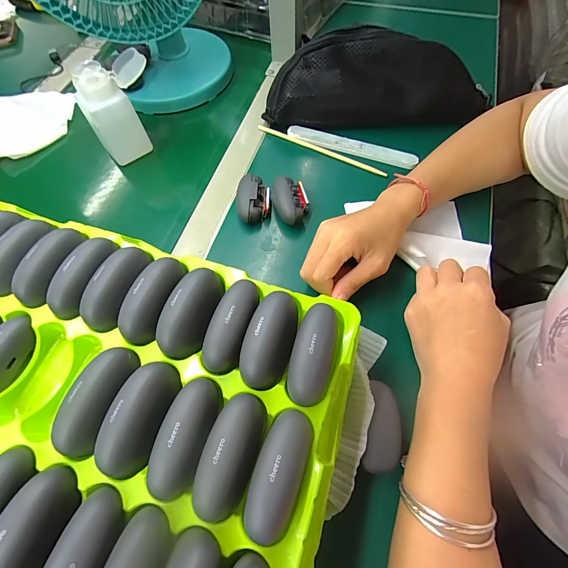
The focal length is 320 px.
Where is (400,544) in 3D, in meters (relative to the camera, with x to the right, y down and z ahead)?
(0.078, 0.175, 0.212)

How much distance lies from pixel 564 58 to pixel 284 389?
1326 millimetres

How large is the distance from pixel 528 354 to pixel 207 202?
423mm

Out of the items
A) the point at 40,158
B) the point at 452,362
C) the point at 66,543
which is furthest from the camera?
the point at 40,158

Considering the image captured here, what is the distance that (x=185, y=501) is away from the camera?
0.18 metres

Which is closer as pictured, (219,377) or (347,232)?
(219,377)

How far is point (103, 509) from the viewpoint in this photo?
177 millimetres

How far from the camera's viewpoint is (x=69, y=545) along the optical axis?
0.16 meters

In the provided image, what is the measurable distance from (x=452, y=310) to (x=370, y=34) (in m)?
0.35

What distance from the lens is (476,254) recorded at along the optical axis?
34.1cm

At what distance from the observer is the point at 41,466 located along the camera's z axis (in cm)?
19.5

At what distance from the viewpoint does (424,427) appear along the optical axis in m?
0.24

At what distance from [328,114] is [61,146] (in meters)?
0.39

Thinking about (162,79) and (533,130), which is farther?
(162,79)

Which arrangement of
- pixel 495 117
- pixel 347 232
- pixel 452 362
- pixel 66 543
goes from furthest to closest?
pixel 495 117 > pixel 347 232 > pixel 452 362 > pixel 66 543

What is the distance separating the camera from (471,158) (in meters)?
0.33

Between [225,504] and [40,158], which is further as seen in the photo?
[40,158]

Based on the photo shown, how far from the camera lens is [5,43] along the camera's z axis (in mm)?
565

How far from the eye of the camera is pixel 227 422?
0.617 ft

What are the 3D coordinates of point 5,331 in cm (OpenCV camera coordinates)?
(-20.2, 3.5, 23.0)

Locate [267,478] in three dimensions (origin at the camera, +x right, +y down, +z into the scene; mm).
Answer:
(-9, 104, 169)

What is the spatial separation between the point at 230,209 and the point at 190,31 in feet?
1.25
